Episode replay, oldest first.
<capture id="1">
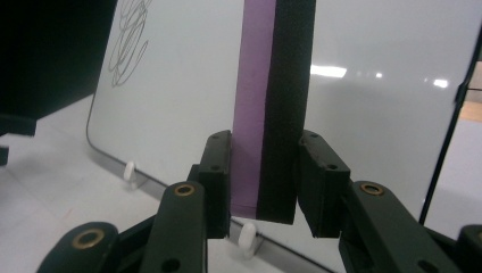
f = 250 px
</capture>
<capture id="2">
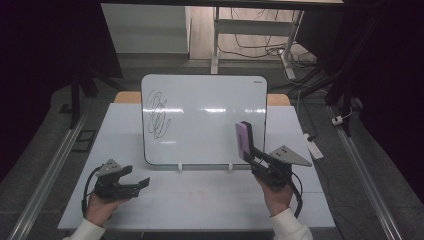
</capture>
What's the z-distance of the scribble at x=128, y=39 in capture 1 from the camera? About 323 millimetres
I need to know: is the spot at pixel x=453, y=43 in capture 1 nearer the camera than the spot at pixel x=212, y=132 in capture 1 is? Yep
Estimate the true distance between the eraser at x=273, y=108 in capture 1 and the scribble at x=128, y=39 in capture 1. About 303 millimetres
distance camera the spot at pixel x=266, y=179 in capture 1 About 96 millimetres
